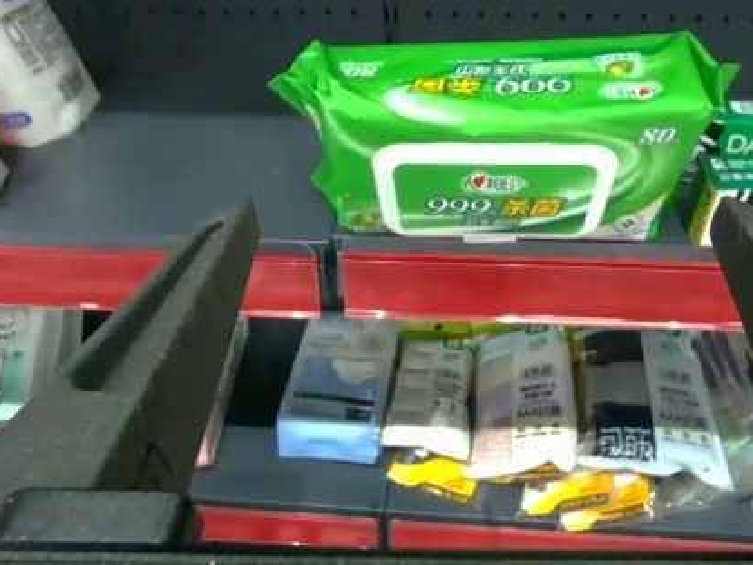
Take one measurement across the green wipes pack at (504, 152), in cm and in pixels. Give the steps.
True size: about 10.2 cm
Edge pixels: (502, 42), (507, 234)
Apparent size = sqrt((507 - 502)^2 + (234 - 42)^2) = 192 px
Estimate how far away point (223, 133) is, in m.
0.440
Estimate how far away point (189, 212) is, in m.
0.375
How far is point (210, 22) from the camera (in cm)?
55.6
